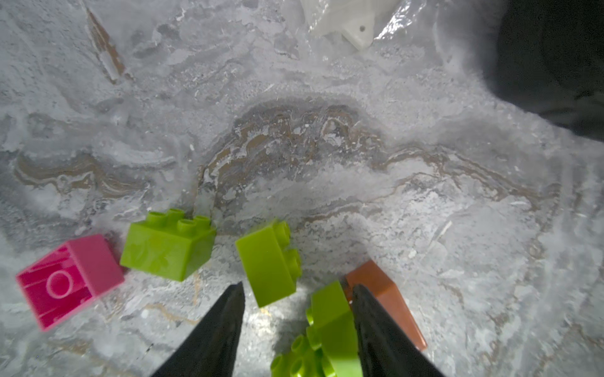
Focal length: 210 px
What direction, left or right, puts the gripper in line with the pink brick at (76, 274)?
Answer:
left
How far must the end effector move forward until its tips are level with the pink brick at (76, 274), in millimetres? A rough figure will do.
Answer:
18 mm
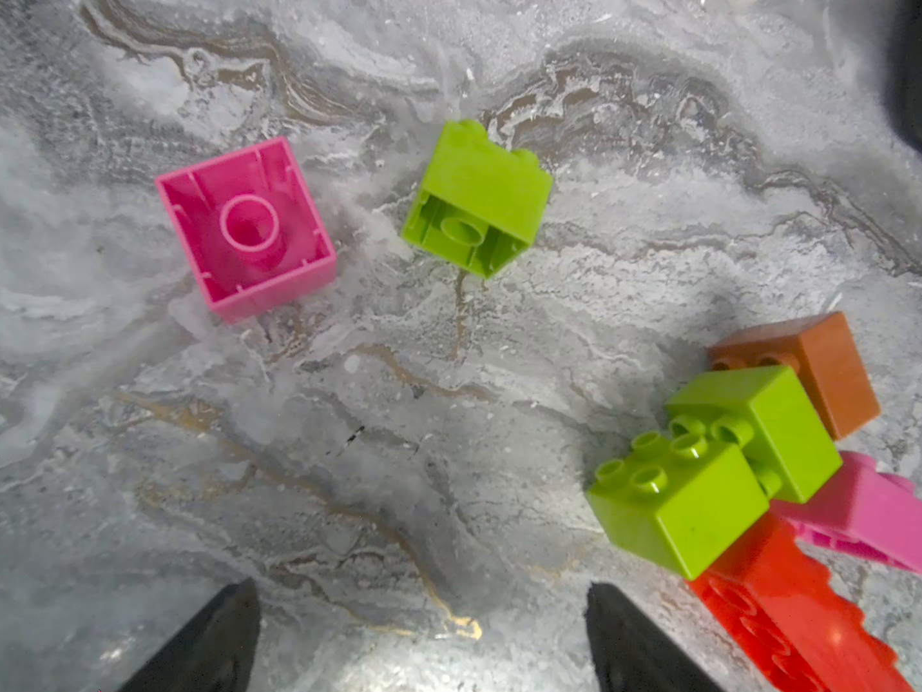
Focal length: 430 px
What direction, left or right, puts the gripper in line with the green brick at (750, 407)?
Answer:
right
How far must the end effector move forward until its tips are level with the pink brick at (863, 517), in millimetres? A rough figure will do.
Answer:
30 mm
